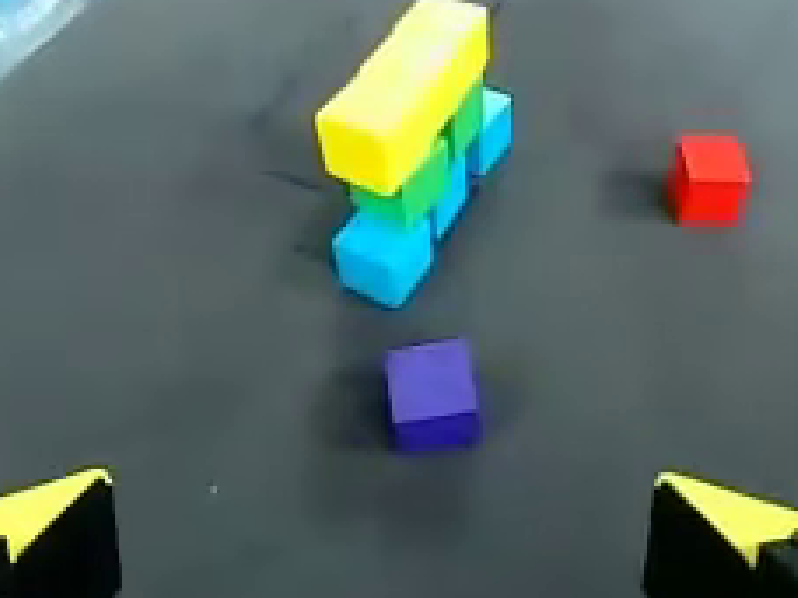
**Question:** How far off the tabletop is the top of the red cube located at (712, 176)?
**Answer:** 3.0 cm.

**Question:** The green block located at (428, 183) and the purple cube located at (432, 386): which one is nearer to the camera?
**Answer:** The purple cube.

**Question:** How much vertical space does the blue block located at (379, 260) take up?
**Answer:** 3.1 cm.

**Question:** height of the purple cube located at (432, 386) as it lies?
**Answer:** 2.9 cm.

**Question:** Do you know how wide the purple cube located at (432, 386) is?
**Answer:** 3.1 cm.

